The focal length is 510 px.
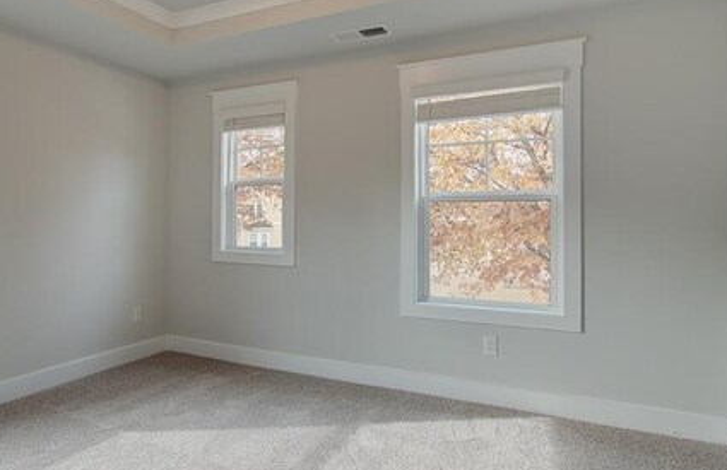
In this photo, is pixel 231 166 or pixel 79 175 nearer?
pixel 79 175

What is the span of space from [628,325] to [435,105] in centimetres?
180

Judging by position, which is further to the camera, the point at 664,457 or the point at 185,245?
the point at 185,245

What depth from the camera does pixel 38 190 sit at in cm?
329

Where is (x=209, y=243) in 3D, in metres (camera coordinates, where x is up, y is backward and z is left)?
(-0.08, -4.32, 1.35)

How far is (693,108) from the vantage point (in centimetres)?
303

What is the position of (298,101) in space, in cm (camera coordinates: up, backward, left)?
(104, -396, 52)

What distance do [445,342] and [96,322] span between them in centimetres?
265

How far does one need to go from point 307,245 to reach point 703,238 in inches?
96.7

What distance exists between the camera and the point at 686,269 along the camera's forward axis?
10.0ft

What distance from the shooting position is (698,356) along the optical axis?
3042 millimetres

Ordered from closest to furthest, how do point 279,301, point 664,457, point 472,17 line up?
point 664,457, point 472,17, point 279,301

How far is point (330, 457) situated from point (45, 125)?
9.48 ft

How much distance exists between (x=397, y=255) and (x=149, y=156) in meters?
2.35

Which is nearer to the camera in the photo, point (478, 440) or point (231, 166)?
point (478, 440)

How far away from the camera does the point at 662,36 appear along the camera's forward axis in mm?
3083

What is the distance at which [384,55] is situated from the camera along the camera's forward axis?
3.69 meters

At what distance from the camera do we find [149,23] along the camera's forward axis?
3346 mm

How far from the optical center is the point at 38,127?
3.28 meters

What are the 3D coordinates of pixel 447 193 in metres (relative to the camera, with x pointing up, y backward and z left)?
(0.28, -3.61, -0.56)

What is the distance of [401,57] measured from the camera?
12.0 ft

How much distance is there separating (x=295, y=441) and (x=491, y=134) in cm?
229

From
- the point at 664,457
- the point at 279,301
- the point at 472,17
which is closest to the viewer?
the point at 664,457
